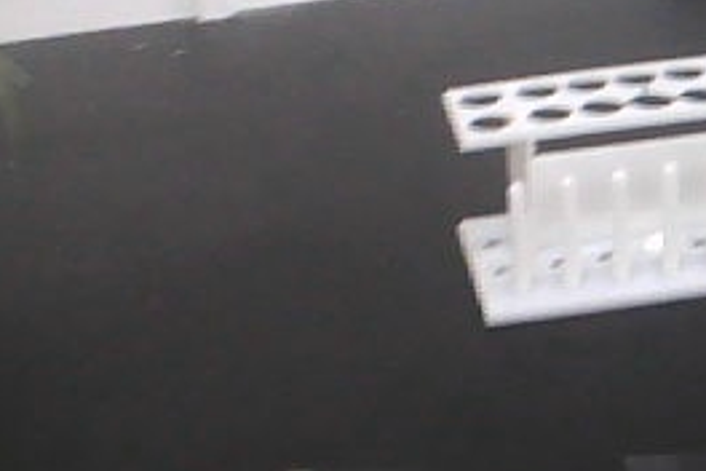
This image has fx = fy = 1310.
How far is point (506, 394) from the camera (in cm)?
63.4
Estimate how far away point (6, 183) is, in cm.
87.5
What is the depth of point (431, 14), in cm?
112.3
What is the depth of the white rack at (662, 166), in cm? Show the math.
Real span ≈ 13.5 cm
Opposite edges: (648, 63), (680, 299)
Span in pixels = √((680 − 648)² + (299 − 63)²) = 238 px
Depth = focal length × real span ÷ span in pixels = 1310 × 13.5 ÷ 238 = 74.3 cm
